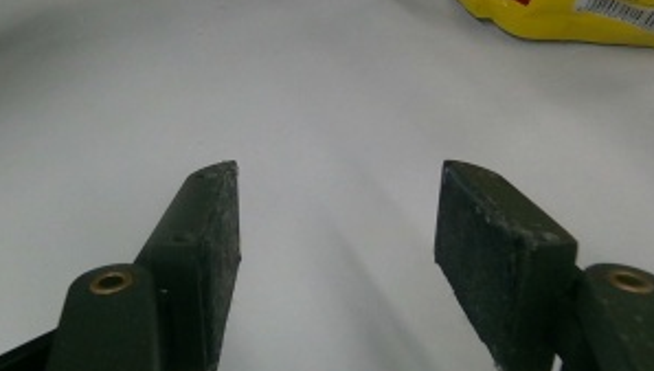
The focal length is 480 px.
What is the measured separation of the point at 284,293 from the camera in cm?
16.1

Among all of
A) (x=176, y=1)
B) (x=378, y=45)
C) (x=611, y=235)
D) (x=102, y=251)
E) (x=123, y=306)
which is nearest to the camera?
(x=123, y=306)

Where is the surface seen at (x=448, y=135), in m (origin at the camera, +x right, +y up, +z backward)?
(0.046, 0.019, -0.185)

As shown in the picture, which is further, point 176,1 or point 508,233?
point 176,1

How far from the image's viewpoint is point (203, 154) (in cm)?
19.9

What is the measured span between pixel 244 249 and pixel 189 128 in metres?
0.067

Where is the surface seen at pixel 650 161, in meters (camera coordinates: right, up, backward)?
(0.109, 0.008, -0.167)

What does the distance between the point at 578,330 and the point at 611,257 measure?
10.0 centimetres

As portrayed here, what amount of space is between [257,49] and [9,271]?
0.144 metres

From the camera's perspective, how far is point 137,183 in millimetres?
197

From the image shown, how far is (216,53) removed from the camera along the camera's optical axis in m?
0.231

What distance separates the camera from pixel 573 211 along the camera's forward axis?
16.1 centimetres

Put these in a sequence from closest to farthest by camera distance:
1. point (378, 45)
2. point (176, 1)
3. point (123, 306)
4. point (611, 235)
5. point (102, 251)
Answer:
point (123, 306), point (611, 235), point (102, 251), point (378, 45), point (176, 1)

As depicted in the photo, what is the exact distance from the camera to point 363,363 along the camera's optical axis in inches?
5.75

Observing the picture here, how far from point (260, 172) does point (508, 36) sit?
0.397ft

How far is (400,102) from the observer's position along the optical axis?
197 mm

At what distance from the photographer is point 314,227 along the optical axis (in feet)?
0.567

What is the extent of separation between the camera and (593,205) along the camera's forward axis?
0.161 m

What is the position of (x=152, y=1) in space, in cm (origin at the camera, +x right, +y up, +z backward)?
(-9.9, 10.5, -26.4)

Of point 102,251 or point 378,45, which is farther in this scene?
point 378,45

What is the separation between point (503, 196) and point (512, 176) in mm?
93

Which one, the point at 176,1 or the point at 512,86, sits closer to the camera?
the point at 512,86

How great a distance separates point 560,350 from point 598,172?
0.384 ft
